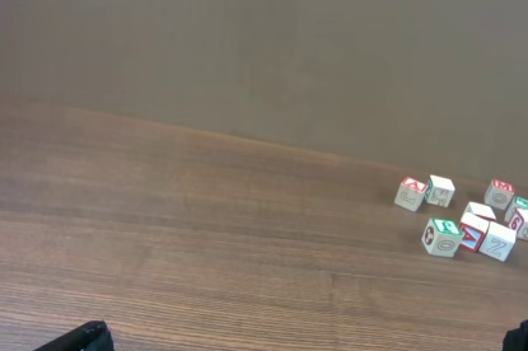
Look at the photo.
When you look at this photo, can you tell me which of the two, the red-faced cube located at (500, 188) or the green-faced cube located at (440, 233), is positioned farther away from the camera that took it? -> The red-faced cube.
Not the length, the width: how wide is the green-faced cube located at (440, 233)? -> 0.040 m.
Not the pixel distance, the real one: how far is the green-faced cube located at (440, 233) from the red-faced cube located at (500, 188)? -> 0.198 m.
